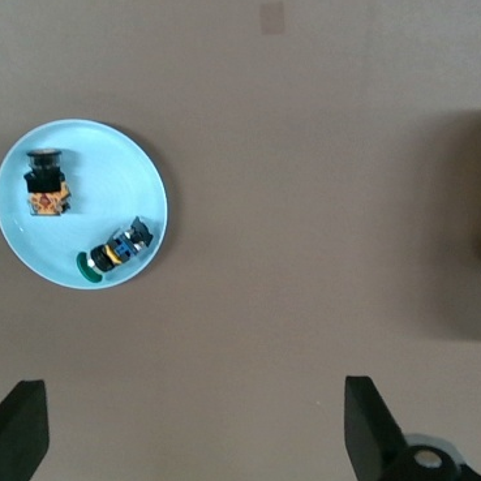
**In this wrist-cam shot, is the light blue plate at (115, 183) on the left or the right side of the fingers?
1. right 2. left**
2

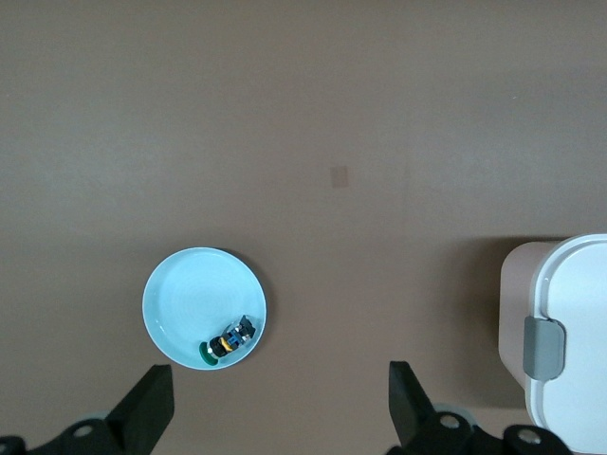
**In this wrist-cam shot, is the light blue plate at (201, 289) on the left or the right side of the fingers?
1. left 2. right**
1

